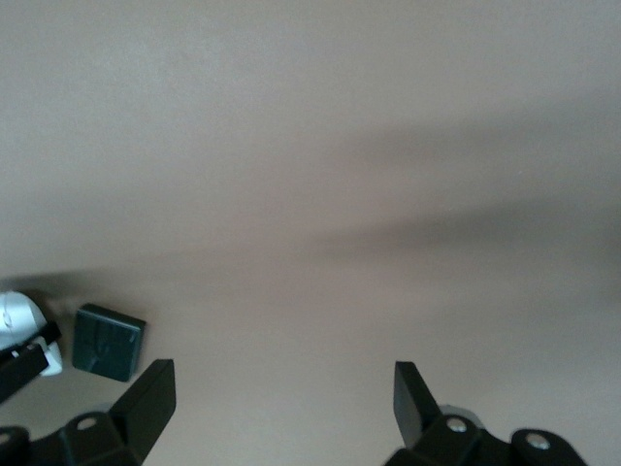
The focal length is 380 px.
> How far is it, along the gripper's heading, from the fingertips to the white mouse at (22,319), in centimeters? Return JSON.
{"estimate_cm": 23.3}
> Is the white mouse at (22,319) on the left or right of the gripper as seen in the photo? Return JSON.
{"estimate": "left"}
